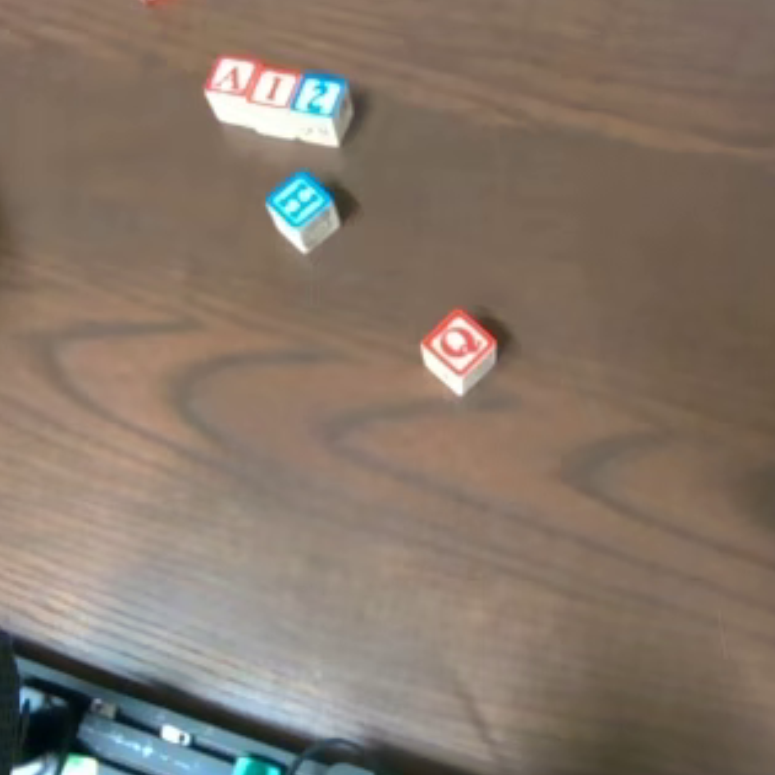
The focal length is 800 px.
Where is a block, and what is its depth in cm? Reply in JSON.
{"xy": [461, 345], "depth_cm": 43.3}
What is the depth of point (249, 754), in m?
0.393
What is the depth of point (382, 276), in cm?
48.5
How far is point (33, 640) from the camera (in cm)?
43.7
